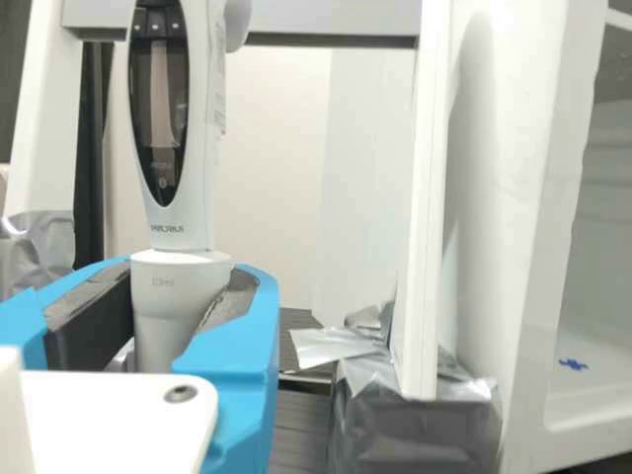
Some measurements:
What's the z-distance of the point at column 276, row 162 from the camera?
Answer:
Somewhere near 1.082 metres.
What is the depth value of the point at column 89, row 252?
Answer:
It's 1.075 metres away.
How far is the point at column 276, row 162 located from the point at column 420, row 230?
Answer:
I get 0.852 metres.
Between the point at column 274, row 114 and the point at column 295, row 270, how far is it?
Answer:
About 0.394 metres, straight-line.
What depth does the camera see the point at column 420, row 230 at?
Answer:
About 0.268 metres from the camera.
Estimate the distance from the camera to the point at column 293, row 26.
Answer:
I'd estimate 0.295 metres.
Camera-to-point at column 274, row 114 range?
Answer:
Its depth is about 1.069 metres.
